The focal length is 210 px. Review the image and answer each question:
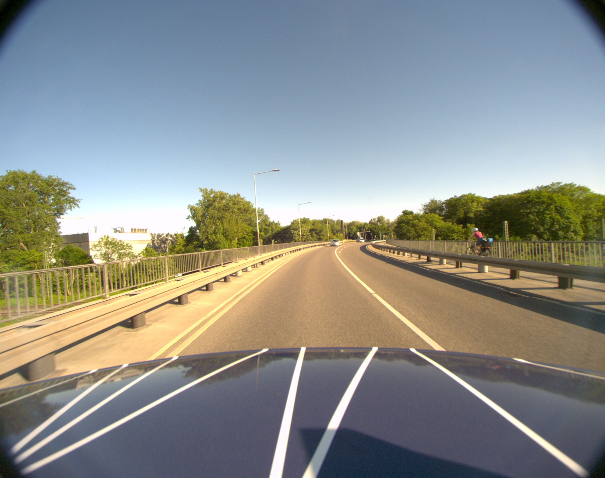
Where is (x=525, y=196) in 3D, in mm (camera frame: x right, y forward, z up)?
(71766, 68900, 14442)

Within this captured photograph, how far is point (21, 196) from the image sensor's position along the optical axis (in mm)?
58640

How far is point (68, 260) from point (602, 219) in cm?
16097

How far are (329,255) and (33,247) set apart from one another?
8955 cm

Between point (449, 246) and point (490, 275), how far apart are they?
7393 millimetres

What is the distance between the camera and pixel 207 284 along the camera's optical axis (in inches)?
222

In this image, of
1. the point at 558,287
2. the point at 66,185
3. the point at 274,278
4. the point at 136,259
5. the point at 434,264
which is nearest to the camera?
the point at 558,287

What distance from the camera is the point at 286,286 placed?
7.80 metres

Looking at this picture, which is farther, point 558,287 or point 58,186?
point 58,186

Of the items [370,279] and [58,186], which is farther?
[58,186]

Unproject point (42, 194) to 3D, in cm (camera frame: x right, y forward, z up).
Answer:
(-8620, 7004, 1550)

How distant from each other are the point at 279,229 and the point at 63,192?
3087 inches

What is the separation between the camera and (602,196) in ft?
222

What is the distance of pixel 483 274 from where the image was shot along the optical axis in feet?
26.0

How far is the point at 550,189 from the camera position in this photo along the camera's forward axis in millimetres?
69927

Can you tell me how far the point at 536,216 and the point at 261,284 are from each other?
8978 centimetres

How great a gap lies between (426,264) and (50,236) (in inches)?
3852

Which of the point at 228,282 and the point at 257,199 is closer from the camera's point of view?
the point at 228,282

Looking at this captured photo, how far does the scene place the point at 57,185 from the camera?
7035cm

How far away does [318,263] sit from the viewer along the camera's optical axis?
14.3 meters

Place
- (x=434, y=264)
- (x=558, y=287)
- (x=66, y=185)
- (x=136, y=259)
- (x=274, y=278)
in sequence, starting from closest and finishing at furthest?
(x=558, y=287) → (x=274, y=278) → (x=434, y=264) → (x=136, y=259) → (x=66, y=185)

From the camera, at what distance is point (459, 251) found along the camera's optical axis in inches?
531

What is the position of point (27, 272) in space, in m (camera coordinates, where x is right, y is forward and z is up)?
(-70.10, 53.96, -7.94)
